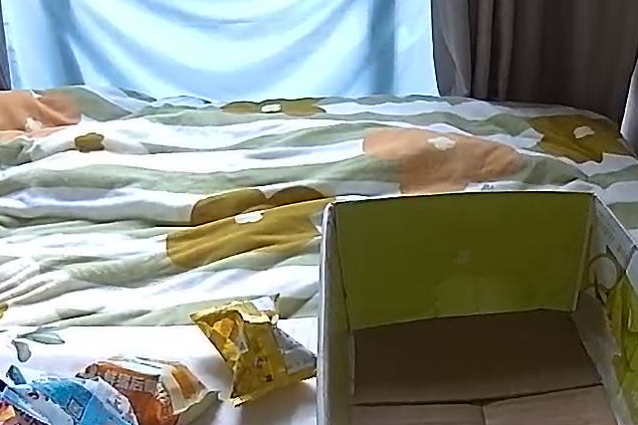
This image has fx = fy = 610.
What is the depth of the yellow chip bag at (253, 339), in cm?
53.5
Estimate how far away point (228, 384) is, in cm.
52.0
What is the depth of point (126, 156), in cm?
116.6
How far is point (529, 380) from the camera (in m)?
0.50
